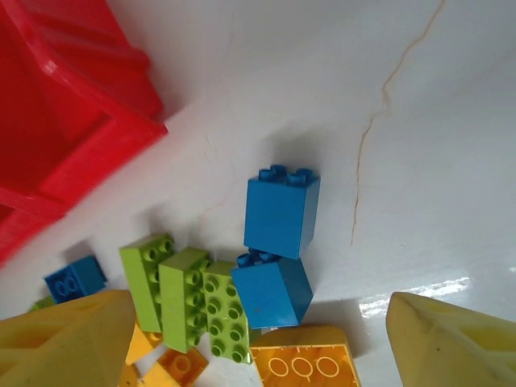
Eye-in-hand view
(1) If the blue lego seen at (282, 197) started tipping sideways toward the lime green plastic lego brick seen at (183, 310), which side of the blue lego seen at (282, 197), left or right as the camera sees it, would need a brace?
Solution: left
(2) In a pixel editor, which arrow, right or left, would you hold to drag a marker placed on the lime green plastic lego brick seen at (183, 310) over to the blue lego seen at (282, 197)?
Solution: right
